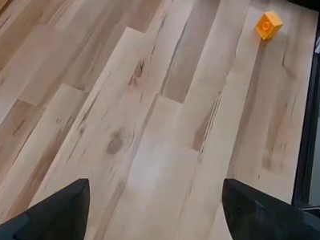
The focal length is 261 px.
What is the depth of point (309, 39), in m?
0.463
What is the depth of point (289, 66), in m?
0.436
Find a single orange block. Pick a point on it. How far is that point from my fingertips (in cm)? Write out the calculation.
Where the fingertips would meet: pixel (158, 192), depth: about 11.0 cm
Single orange block: pixel (269, 25), depth: about 43.5 cm
Forward = object depth - fingertip depth = 43.5 - 11.0 = 32.5 cm
Right of the fingertips: about 21.6 cm
Down from the fingertips: about -22.4 cm
Total distance = sqrt(forward^2 + right^2 + down^2) = sqrt(32.5^2 + 21.6^2 + (-22.4)^2) = 45.0 cm
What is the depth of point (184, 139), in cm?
36.7
